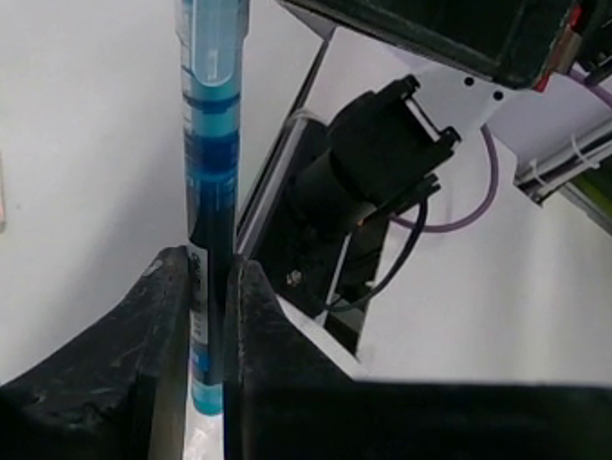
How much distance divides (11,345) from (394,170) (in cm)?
27.6

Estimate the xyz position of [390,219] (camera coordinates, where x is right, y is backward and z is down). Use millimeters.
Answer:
(78, -674, -11)

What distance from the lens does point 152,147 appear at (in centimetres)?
54.1

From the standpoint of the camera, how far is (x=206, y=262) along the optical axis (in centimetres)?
13.4

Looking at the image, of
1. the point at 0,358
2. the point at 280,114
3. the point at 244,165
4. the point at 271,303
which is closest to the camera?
the point at 271,303

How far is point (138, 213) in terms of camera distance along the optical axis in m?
0.51

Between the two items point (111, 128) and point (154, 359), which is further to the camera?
point (111, 128)

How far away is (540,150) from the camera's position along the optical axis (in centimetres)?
84.6

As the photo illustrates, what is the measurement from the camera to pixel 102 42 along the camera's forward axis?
1.842 feet

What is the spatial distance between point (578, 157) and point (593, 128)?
34mm

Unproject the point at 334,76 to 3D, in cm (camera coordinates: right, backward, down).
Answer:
(2.9, -73.1, -15.8)

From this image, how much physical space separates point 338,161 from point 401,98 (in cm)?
7.3

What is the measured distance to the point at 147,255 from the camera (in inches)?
19.40

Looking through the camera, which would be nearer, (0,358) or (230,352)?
(230,352)

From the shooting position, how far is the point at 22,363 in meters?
0.40

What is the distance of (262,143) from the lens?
2.041ft

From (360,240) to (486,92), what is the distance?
0.19 meters

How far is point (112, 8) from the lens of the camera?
58.7cm

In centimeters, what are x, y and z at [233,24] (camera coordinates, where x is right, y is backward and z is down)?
(-1.1, -10.3, -3.0)

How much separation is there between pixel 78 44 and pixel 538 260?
0.54m

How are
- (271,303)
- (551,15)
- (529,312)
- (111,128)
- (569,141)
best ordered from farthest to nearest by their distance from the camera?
(569,141) → (529,312) → (111,128) → (551,15) → (271,303)
